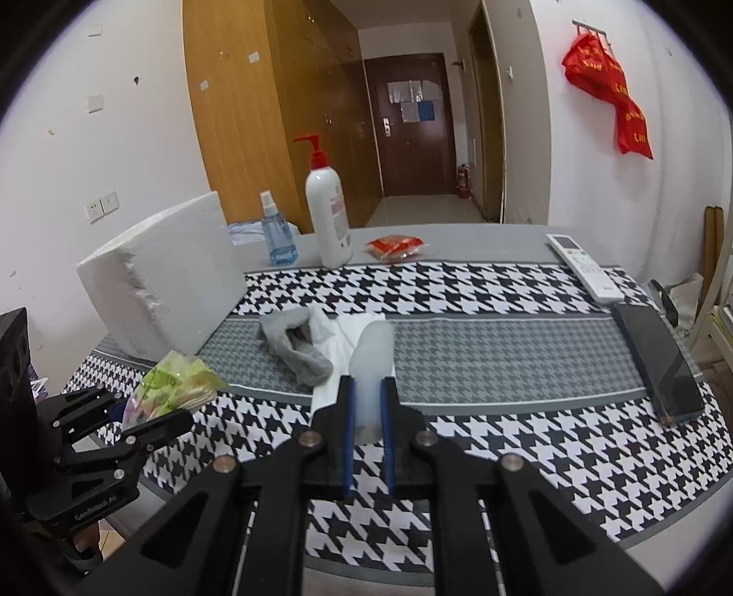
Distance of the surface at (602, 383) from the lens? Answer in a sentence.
It's roughly 17.7 centimetres from the lens.
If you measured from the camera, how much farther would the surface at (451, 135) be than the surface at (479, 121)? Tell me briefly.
About 88.1 centimetres.
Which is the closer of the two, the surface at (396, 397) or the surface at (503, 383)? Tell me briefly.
Closer: the surface at (396, 397)
